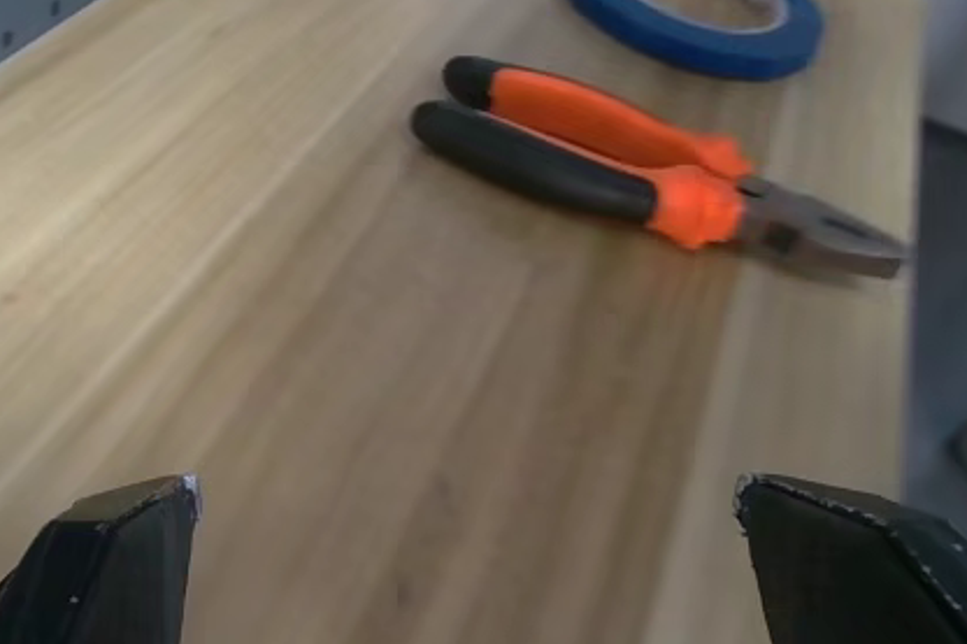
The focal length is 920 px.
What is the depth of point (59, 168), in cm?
26.4
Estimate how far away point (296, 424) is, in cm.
22.4
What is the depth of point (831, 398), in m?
0.261
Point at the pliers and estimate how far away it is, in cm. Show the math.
Location: (566, 145)
Endpoints: (434, 100), (904, 256)
Size in the image = sqrt((904 - 434)^2 + (256 - 100)^2) = 495 px
Real size ≈ 15.4 cm
Distance = focal length * real size / size in the image = 920 * 15.4 / 495 = 28.6 cm
